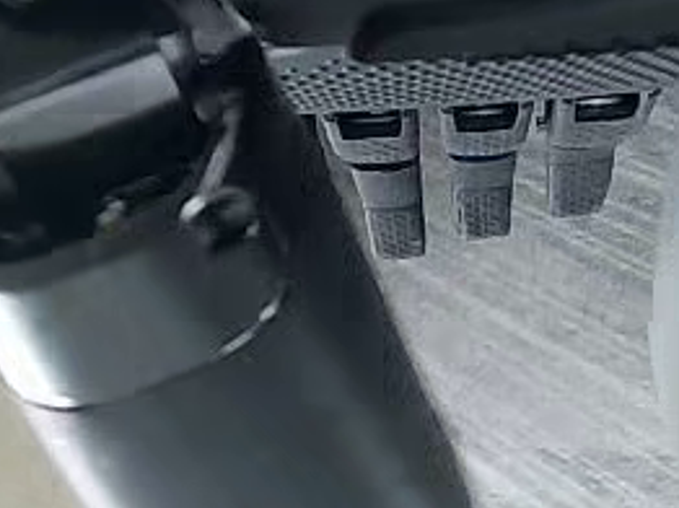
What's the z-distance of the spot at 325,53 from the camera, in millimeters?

Approx. 70 millimeters.

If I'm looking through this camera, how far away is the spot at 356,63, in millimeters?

Approx. 72 millimeters.

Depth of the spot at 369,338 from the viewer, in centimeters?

Approx. 6.6 centimeters.

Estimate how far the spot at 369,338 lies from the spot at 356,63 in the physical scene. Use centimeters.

Approx. 2.6 centimeters.

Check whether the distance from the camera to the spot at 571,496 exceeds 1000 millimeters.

No.

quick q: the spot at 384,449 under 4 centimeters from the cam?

No.

